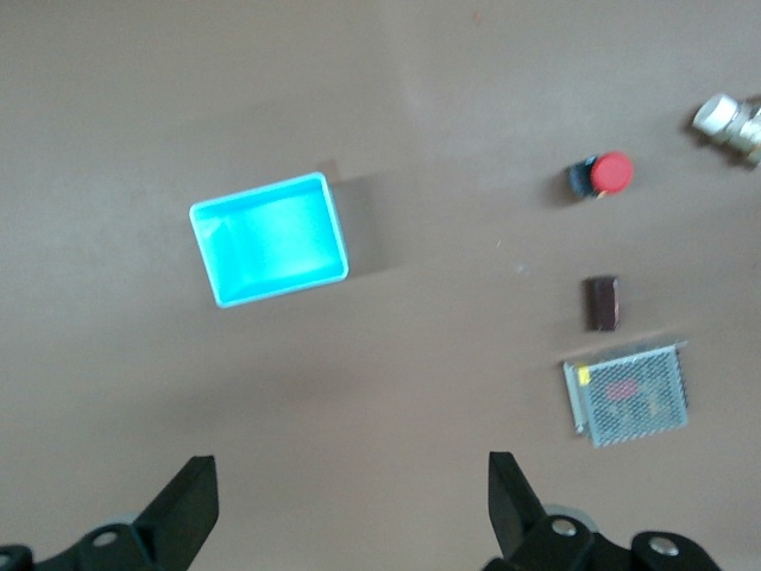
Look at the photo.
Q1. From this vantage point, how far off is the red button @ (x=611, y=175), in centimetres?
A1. 44.2 centimeters.

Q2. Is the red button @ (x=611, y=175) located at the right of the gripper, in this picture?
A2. Yes.

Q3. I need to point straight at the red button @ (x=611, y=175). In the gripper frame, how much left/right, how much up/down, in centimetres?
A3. Right by 22.9 centimeters, then up by 14.8 centimeters.

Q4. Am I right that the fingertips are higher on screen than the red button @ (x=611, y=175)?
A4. No.

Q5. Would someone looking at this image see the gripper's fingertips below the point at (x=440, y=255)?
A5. Yes.

